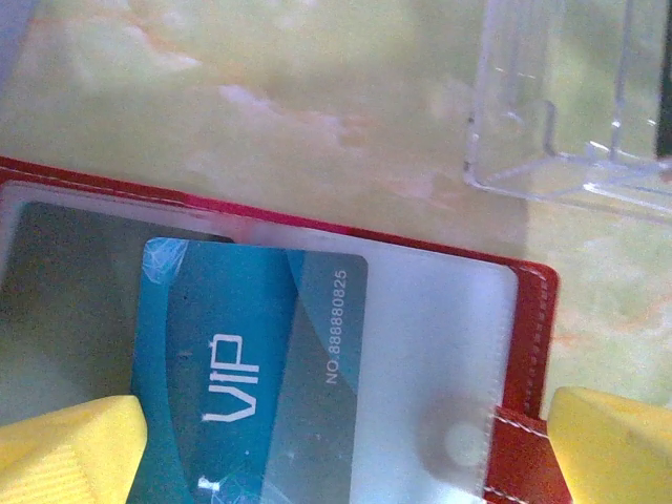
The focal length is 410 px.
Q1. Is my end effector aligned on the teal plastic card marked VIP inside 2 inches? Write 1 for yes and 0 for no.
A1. 1

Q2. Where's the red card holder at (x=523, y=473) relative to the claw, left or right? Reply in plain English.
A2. Looks like right.

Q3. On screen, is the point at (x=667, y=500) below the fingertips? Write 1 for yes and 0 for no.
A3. 1.

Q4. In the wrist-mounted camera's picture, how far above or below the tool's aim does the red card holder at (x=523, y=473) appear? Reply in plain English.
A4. Around 0.8 inches down, I think.

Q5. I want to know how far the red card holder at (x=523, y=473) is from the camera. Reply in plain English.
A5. 3.9 inches, roughly.

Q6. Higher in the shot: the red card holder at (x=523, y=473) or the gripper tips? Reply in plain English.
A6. The gripper tips are higher in the shot.

